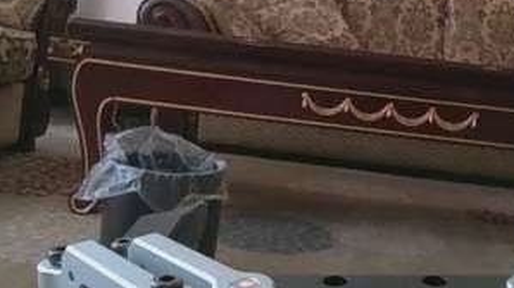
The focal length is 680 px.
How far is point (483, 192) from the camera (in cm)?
279.5
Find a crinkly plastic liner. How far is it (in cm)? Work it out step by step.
Position in the image: (130, 161)
Edges: (100, 161), (223, 178)
Span in pixels = √((223 - 100)² + (178 - 161)²) = 124 px
True span ≈ 22.0 cm
Distance = focal length · true span / span in pixels = 680 · 22.0 / 124 = 120.6 cm
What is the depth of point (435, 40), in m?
3.513
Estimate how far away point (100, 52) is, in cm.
176.6
